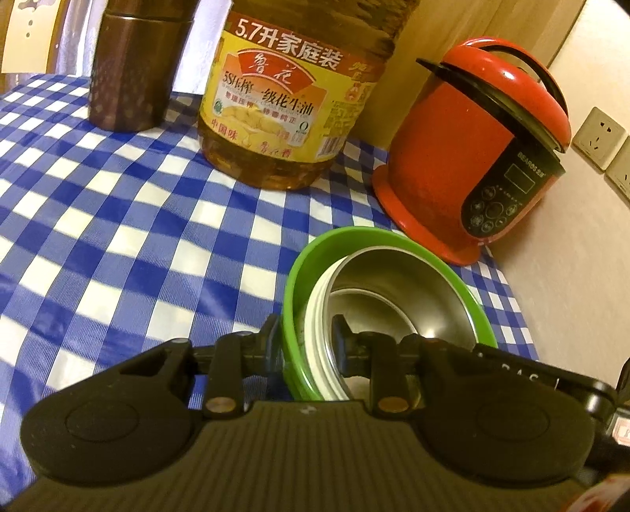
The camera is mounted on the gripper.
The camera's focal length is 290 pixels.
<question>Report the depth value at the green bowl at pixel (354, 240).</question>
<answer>roughly 7.1 inches</answer>
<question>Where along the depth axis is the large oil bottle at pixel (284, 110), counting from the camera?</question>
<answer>roughly 9.2 inches</answer>
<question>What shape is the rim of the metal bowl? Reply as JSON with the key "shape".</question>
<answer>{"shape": "round"}</answer>
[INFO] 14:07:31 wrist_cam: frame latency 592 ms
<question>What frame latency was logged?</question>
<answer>The logged frame latency was 592 ms.</answer>
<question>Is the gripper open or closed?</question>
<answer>The gripper is open.</answer>
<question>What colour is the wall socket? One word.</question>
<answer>White</answer>
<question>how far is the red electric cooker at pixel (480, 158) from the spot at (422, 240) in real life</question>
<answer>roughly 5.0 inches</answer>
